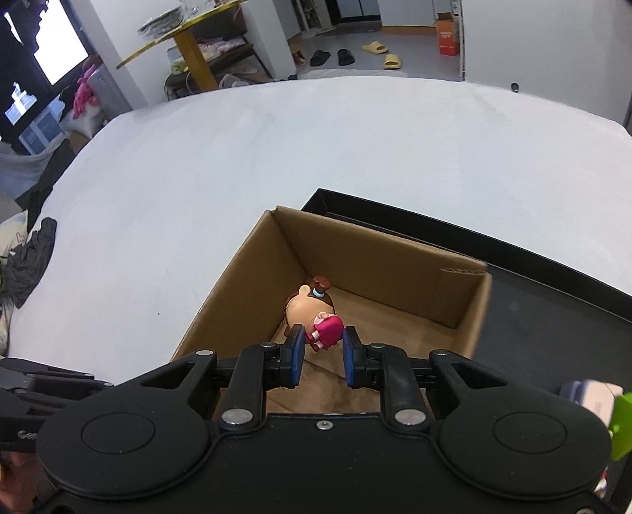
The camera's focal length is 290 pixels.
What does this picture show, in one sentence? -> A black gripper is positioned at a small toy figure in a cardboard box on a white surface.
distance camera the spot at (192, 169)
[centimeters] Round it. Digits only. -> 49
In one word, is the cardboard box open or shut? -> Open
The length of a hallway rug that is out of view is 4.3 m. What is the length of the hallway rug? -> 4.3 m
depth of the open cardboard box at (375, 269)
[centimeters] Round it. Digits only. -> 21
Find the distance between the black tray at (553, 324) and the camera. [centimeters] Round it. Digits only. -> 20
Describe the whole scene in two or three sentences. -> A black two-jawed gripper reaches over a cardboard box holding a small toy figure with a pink outfit, on a white surface beside a dark tray. Part of another toy with white and green parts shows at the right edge. In the background are a yellow-edged table, clothes, and some shoes and slippers on the floor.
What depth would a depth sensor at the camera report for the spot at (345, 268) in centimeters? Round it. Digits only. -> 23
